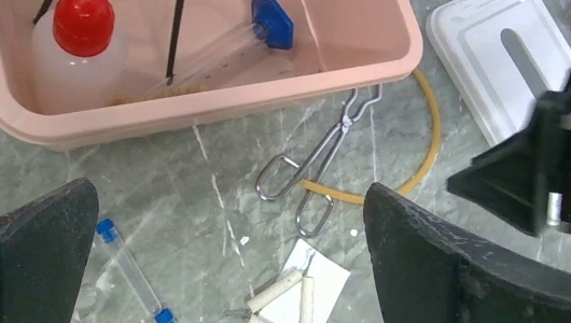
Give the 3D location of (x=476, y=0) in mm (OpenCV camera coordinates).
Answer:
(241, -204, 595)

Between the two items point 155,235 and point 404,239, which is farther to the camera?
point 155,235

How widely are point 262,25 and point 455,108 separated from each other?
26.3cm

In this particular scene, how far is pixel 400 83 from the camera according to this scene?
0.524m

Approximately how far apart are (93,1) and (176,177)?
0.183 m

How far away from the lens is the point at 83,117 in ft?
0.755

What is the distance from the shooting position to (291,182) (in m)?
0.438

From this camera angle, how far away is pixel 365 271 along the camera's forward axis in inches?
17.87

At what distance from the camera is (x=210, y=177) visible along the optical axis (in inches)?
15.96

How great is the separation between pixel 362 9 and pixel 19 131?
0.899ft

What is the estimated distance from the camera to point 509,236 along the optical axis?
545mm

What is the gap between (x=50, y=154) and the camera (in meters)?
0.351

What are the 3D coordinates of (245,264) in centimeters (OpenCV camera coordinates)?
(-3.5, 8.8, 40.3)

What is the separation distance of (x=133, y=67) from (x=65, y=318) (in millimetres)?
306

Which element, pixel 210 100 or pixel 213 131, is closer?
pixel 210 100

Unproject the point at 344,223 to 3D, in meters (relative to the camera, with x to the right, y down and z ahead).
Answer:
(0.055, 0.059, 0.455)

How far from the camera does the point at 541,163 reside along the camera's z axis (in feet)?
1.017

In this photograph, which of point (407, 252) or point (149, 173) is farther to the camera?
point (149, 173)

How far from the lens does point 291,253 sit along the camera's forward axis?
0.420 metres

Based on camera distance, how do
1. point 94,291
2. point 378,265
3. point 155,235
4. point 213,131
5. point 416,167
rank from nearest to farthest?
point 378,265 < point 94,291 < point 155,235 < point 213,131 < point 416,167

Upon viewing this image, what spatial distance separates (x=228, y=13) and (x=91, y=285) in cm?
27.3

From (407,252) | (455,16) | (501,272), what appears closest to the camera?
(501,272)

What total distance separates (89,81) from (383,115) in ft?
1.044
